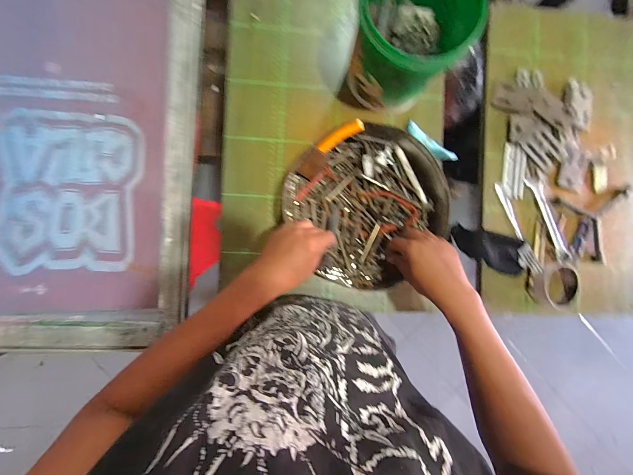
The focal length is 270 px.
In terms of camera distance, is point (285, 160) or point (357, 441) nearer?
point (357, 441)

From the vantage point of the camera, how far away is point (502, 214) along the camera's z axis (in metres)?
0.511

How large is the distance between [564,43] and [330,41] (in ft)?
1.594

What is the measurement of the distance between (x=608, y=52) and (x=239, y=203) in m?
0.784

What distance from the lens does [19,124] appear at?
1.447 ft

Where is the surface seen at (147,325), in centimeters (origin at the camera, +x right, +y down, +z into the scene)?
(-27.5, 14.2, 43.8)

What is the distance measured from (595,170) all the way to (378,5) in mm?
518

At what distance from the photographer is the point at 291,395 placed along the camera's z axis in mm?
254

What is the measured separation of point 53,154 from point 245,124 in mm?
319

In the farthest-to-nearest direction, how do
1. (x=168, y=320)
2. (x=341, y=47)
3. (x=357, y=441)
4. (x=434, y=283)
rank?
(x=341, y=47) → (x=168, y=320) → (x=434, y=283) → (x=357, y=441)

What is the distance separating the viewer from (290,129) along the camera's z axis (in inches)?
19.46

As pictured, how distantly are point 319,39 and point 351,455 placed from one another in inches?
23.80

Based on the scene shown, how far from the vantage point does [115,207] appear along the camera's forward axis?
1.504 feet

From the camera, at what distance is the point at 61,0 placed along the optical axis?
1.471 feet

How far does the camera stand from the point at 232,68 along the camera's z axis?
1.542 ft

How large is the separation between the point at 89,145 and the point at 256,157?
0.275 meters

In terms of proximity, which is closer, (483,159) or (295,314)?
(295,314)

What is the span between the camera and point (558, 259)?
509 millimetres

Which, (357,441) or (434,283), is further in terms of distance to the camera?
(434,283)

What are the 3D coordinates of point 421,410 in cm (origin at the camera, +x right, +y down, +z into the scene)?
(10.6, 17.5, 27.2)

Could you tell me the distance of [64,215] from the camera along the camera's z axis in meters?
0.449

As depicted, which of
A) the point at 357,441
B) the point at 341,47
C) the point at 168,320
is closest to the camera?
the point at 357,441

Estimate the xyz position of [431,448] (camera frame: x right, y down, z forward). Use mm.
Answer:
(97, 178, 227)
